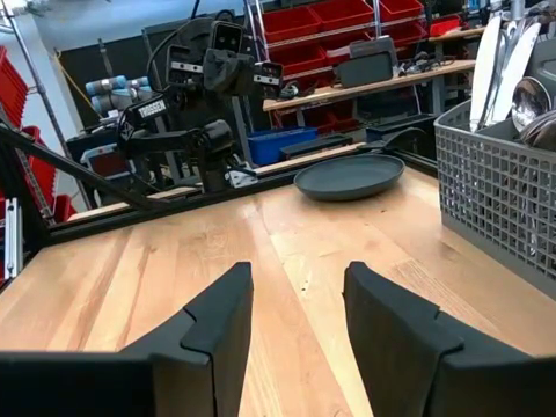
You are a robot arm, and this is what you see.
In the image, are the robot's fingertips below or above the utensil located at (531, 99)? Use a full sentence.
In the image, the robot's fingertips are below the utensil located at (531, 99).

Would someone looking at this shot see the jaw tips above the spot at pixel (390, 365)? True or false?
True.

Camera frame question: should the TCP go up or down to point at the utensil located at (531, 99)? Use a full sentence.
In the gripper's camera frame, the direction toward the utensil located at (531, 99) is up.

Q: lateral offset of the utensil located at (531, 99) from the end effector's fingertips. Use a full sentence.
To be in line with the utensil located at (531, 99), the fingertips should slide 257 mm right.

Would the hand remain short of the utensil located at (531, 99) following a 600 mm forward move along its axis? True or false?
False.

